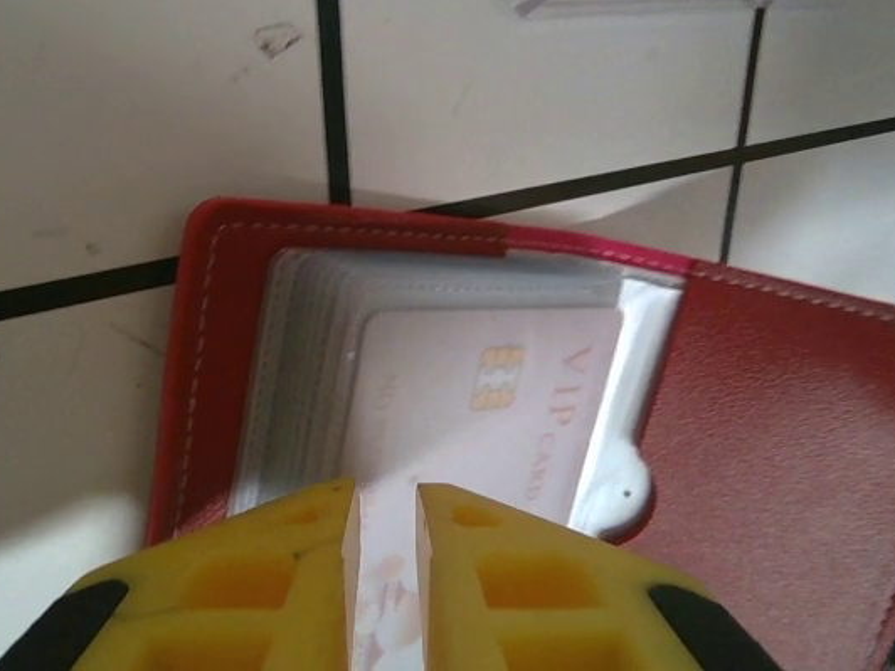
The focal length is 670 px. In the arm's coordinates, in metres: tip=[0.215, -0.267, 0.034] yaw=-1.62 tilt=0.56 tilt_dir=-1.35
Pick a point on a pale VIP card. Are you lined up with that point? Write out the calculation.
Pale VIP card: at (476, 401)
Going straight down, the gripper lands at: (361, 484)
Gap right in the image ≈ 0.021 m
Gap up in the image ≈ 0.008 m
Image right, in the arm's axes = (cos(yaw), sin(yaw)) = (cos(-1.62), sin(-1.62)) = (-0.049, -0.999)
Image up, in the arm's axes = (-sin(yaw), cos(yaw)) = (0.999, -0.049)
Move = gap right × image right + gap up × image up = 0.021 × (-0.049, -0.999) + 0.008 × (0.999, -0.049) = (0.007, -0.021) m
Target = tip + move = (0.215, -0.267) + (0.007, -0.021) = (0.222, -0.288) m
Distance to move = √(0.007² + (-0.021)²) = 0.022 m
Lined up (within 0.02 m)? 0.022 ≥ 0.02, so no
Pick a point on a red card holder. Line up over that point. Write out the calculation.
Red card holder: at (761, 377)
Going straight down, the gripper lands at: (361, 484)
Gap right in the image ≈ 0.081 m
Gap up in the image ≈ 0.003 m
Image right, in the arm's axes = (cos(yaw), sin(yaw)) = (cos(-1.62), sin(-1.62)) = (-0.049, -0.999)
Image up, in the arm's axes = (-sin(yaw), cos(yaw)) = (0.999, -0.049)
Move = gap right × image right + gap up × image up = 0.081 × (-0.049, -0.999) + 0.003 × (0.999, -0.049) = (-0.001, -0.081) m
Target = tip + move = (0.215, -0.267) + (-0.001, -0.081) = (0.214, -0.348) m
Distance to move = √((-0.001)² + (-0.081)²) = 0.081 m
Lined up before the move (within 0.02 m)? 0.081 ≥ 0.02, so no
